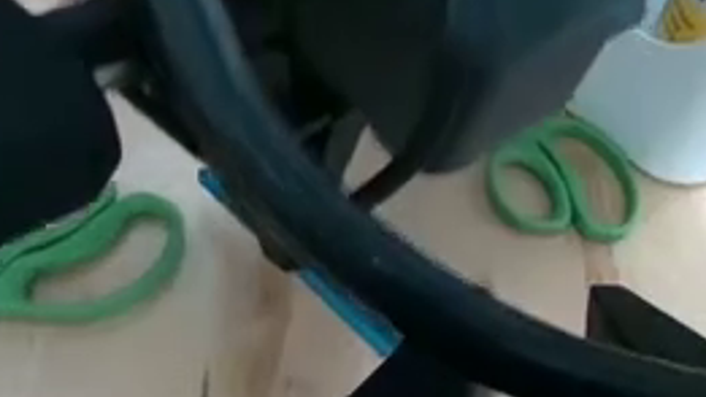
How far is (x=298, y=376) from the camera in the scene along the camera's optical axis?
263mm

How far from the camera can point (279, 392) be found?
26.0 centimetres

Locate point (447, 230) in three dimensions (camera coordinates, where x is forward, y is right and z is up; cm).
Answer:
(30.0, 3.3, -1.1)

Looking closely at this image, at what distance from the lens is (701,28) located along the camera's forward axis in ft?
0.901

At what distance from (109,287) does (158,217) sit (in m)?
0.028

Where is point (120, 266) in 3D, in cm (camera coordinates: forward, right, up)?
(27.9, -6.9, -2.0)

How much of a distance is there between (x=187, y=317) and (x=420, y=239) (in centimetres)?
7.9

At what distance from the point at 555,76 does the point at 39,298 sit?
17.9 centimetres

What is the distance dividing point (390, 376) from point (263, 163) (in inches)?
1.05

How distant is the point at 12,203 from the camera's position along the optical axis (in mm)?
156

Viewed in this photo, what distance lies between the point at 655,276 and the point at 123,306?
6.84 inches

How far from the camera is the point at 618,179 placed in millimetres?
321

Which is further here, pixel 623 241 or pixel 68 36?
pixel 623 241

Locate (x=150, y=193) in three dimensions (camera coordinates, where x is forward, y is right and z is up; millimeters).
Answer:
(297, -64, 2)

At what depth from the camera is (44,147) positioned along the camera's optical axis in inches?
6.11

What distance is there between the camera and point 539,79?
14.8cm

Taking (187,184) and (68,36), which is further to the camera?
(187,184)

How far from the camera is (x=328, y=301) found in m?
0.275

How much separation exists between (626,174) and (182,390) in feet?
0.564

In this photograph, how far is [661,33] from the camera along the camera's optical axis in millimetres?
298
